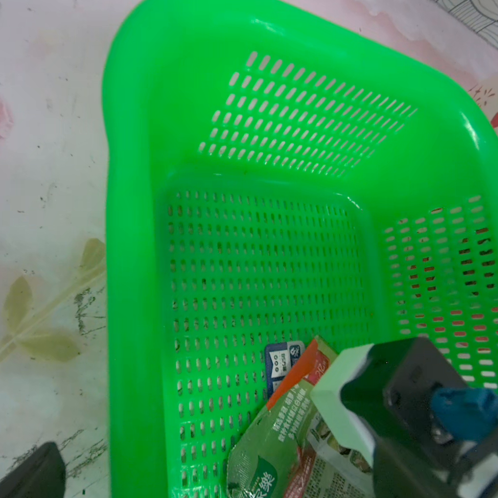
Can you tell which is nearer the fingertips, the green basket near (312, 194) or the packet near (290, 466)?
Looks like the packet.
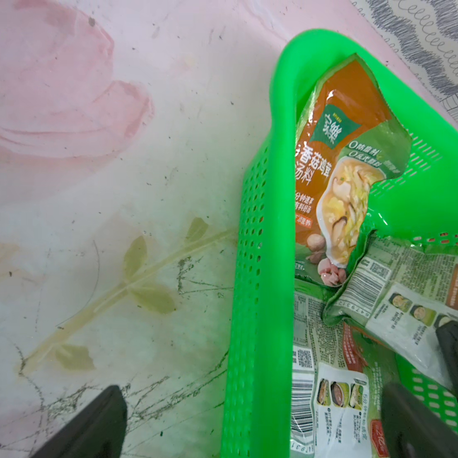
Can you tell which is nearer the fingertips, the printed packet near (343, 366) or the green basket near (442, 201)?
Looks like the printed packet.
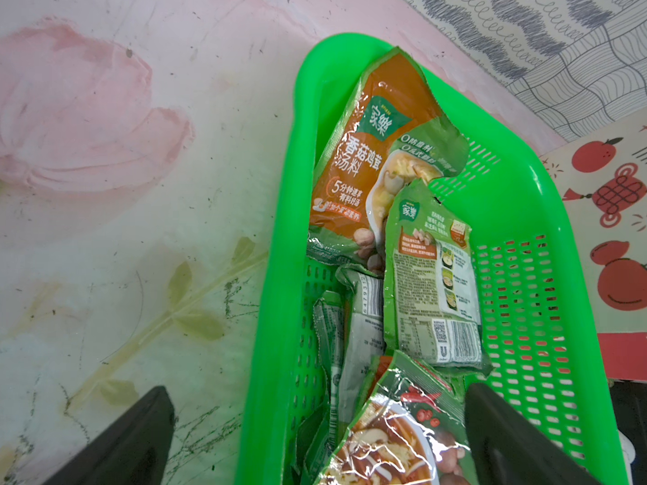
Can you tell which is nearer the fingertips, the packet near (395, 142) or the green perforated basket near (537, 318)?
Looks like the packet.
